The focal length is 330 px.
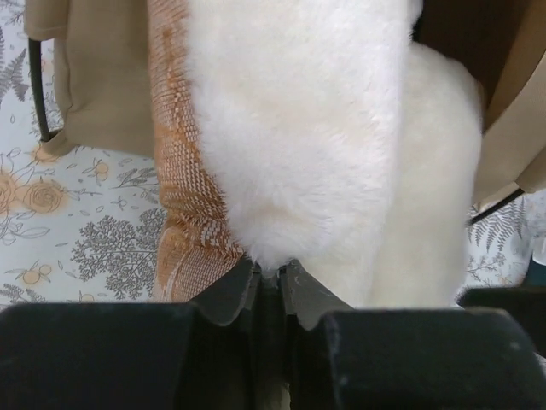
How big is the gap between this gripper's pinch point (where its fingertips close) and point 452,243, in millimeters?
151

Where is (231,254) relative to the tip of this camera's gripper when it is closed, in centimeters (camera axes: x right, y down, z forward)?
(-1.4, -0.2, -2.4)

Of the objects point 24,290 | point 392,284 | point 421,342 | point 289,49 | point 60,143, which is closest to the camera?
point 421,342

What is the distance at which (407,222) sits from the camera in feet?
0.708

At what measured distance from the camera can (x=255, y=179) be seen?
12.6 centimetres

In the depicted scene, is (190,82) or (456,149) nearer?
(190,82)

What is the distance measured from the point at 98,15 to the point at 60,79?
0.207 ft

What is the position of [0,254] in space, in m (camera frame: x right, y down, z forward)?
(-0.221, 0.038, 0.265)

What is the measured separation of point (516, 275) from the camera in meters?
0.437

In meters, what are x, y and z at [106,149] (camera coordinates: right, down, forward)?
(-0.153, -0.053, 0.301)

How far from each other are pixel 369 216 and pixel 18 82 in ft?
1.061

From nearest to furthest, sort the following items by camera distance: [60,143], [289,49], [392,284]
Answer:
[289,49] → [392,284] → [60,143]

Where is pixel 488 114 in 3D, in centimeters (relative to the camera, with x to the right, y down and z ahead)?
(16.1, -7.0, 24.7)

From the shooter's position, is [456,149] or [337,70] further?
[456,149]

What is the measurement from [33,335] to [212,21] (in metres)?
0.125

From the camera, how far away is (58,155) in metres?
0.289

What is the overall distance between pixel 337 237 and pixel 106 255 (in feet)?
0.767

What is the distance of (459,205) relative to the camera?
0.750 feet

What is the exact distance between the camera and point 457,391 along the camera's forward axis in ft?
0.095

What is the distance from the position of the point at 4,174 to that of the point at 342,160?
0.290 metres

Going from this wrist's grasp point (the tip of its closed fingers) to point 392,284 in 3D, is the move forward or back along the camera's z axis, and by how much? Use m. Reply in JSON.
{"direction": "forward", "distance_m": 0.066}

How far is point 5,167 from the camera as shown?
0.275m

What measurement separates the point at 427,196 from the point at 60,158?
299 millimetres

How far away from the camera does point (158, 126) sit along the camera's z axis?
0.459 ft

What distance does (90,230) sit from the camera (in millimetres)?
288

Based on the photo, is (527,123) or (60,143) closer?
(527,123)

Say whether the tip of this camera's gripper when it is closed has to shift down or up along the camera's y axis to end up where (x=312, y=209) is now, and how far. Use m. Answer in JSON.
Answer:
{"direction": "up", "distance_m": 0.019}
